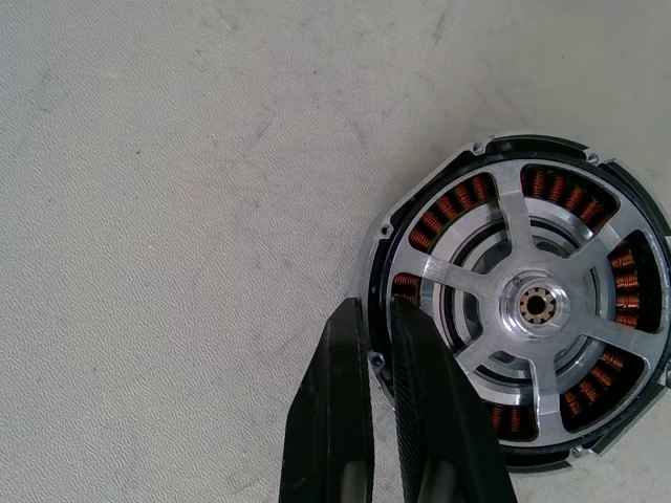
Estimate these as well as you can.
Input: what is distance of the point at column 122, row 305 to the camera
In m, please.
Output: Approx. 0.123 m.
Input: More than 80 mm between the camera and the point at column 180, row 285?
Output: Yes.
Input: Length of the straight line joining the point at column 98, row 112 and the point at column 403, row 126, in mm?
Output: Approx. 96 mm.
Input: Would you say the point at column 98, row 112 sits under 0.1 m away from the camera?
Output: No.
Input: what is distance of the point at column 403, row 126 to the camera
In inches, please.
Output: Approx. 5.5 in.
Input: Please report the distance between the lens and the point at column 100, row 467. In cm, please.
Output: Approx. 12.0 cm.
